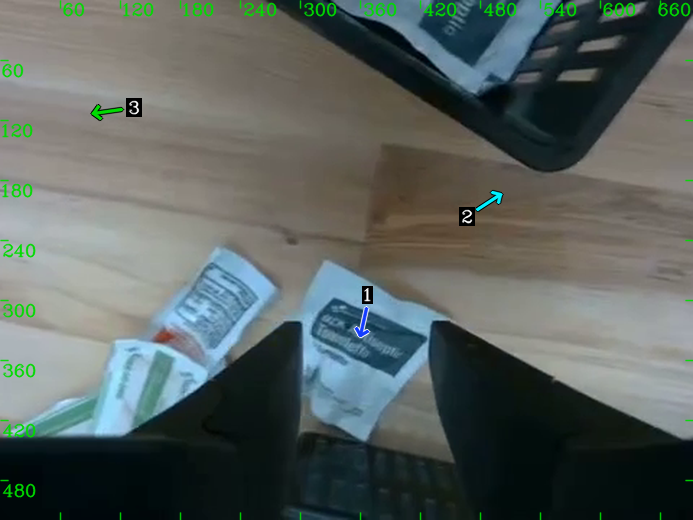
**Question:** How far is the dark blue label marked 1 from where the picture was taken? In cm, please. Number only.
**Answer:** 16.0

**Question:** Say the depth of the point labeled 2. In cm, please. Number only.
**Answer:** 14.7

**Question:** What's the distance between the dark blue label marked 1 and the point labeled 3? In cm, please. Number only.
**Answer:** 11.5

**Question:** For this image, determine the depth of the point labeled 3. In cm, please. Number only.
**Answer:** 15.0

